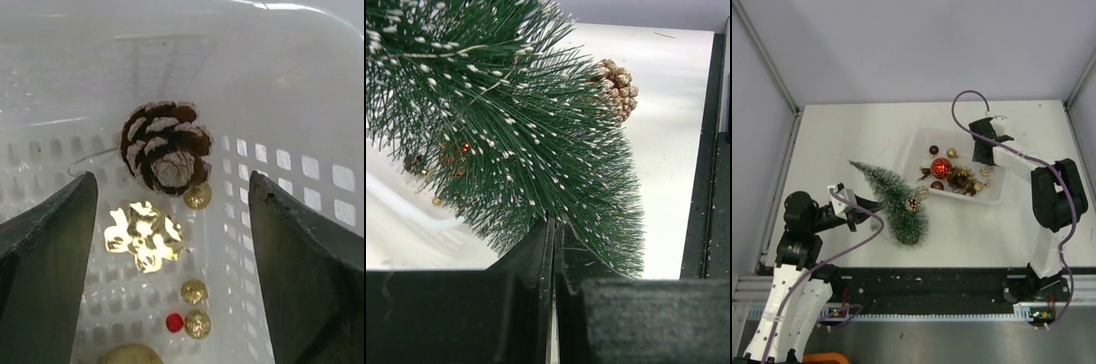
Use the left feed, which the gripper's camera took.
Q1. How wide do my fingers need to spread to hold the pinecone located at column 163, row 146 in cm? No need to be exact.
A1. about 3 cm

